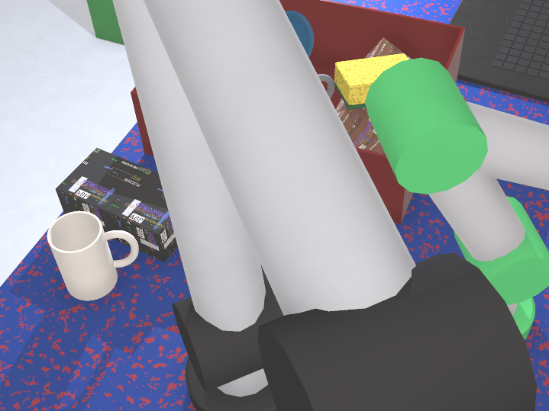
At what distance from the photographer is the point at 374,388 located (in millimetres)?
366

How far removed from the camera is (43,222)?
210.8 centimetres

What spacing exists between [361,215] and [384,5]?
1.093m

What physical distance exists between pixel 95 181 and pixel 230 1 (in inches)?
26.55

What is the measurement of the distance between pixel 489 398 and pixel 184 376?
0.619 meters

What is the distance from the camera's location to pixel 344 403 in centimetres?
36.2

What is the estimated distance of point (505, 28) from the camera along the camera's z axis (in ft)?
4.440

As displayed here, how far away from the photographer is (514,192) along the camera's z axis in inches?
44.19

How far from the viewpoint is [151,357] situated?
970 millimetres

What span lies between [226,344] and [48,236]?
0.989ft

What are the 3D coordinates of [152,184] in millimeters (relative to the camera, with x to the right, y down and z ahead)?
(-165, -28, 1079)

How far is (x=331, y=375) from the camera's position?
365mm

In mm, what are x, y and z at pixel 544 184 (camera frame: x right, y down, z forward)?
(267, -21, 789)

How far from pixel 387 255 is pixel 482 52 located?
0.987m

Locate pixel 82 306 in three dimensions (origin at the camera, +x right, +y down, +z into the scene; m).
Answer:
(-0.246, 0.129, 1.025)

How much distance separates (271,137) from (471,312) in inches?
5.39

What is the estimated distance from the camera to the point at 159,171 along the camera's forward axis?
0.711 m

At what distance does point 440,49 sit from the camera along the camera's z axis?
1222mm
